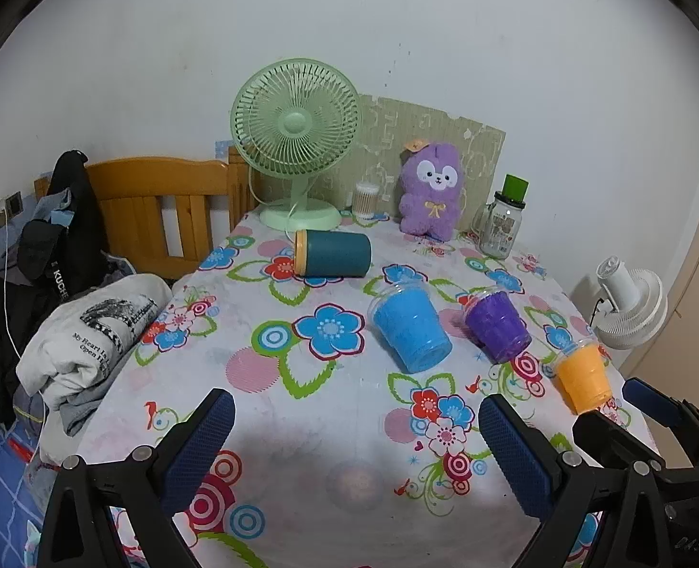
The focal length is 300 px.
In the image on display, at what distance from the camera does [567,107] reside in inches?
19.75

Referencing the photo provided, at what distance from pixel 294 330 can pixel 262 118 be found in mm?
343

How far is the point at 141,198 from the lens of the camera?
2.121 feet

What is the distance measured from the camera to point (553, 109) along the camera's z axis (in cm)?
51.5

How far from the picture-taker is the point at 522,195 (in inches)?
20.47

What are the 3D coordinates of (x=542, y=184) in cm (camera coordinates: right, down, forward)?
(51.0, -27.6, 63.0)

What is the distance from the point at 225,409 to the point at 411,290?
242 mm

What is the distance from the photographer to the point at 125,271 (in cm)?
72.4

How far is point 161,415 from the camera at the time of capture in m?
0.209

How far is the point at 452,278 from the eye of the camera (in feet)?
1.604

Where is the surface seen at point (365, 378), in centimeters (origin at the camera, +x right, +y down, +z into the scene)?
(1.6, 9.5, 28.7)

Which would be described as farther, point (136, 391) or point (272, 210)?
point (272, 210)

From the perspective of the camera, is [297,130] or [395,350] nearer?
[395,350]

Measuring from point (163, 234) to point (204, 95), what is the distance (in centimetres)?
41.3

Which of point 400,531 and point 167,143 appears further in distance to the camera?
point 167,143

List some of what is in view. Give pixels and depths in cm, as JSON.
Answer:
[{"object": "flowered tablecloth", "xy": [333, 457], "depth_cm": 21.0}, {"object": "green fan", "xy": [296, 136], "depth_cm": 42.1}, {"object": "orange cup", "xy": [583, 378], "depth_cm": 25.1}, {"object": "purple cup", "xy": [497, 326], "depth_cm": 31.2}, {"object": "blue cup", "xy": [411, 326], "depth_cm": 28.7}, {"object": "dark teal cup", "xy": [334, 254], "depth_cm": 41.2}]

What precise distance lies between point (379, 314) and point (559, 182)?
0.695 metres

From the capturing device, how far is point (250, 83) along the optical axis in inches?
14.73
